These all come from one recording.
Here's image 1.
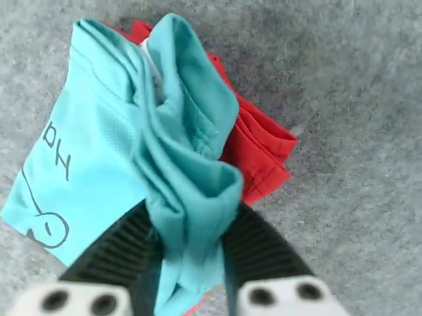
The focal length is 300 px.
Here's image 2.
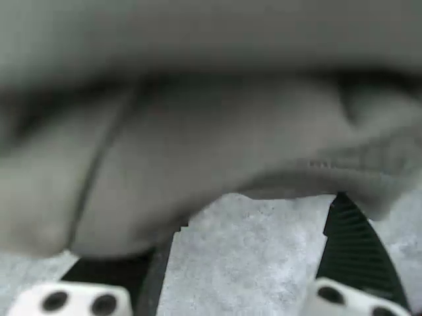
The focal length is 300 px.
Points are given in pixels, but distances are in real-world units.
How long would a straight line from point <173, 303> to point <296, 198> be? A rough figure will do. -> 5 in
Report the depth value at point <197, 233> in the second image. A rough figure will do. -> 7 in
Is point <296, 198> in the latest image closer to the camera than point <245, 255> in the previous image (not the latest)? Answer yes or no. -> no
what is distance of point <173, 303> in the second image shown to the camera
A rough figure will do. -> 8 in
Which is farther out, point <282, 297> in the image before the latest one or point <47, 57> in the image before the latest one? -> point <47, 57> in the image before the latest one
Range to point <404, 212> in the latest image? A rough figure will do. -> 6 in
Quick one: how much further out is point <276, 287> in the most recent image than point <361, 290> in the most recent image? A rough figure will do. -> 4 in
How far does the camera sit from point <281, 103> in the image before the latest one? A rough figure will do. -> 7 in
